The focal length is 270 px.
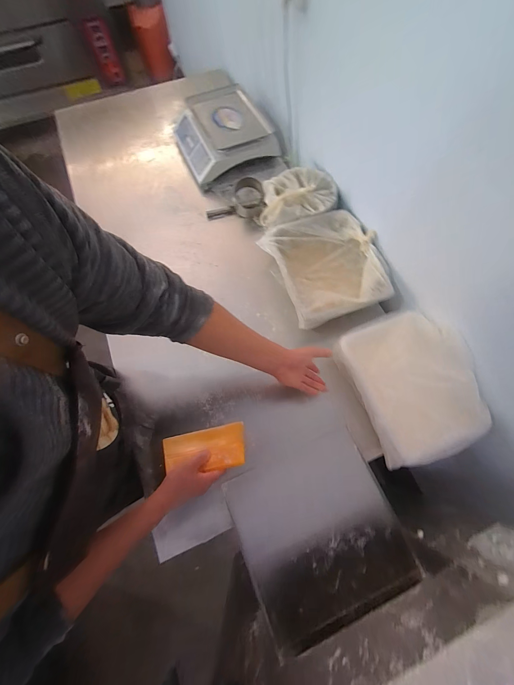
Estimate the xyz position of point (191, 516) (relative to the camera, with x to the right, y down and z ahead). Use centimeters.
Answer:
(-16.3, 43.4, 67.0)

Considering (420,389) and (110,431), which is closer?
(110,431)

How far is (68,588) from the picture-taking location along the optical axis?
377mm

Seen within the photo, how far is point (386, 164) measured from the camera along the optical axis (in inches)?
49.06

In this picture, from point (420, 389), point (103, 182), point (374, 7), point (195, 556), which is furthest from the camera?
point (195, 556)

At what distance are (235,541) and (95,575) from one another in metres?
1.020

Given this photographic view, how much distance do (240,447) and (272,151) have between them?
1.035 meters

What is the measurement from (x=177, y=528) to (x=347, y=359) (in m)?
0.579

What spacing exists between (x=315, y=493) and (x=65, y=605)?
945 millimetres

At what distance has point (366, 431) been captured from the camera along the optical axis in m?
0.677

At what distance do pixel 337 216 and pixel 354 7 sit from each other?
22.89 inches

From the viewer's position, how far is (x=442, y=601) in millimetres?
382

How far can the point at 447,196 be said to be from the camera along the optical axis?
125.7cm

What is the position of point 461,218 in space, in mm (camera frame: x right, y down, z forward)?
(986, -596, 1292)

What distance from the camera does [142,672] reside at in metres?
1.108

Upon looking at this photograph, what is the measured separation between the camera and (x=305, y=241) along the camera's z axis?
814mm

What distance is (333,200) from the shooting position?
0.826 m

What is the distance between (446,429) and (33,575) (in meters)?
0.714

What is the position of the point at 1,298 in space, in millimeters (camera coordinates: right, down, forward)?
(-184, -32, 193)

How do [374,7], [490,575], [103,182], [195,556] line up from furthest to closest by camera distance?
[195,556] → [103,182] → [374,7] → [490,575]

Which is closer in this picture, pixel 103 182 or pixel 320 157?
pixel 103 182

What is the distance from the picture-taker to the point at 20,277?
0.673ft

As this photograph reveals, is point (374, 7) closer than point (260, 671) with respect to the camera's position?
No
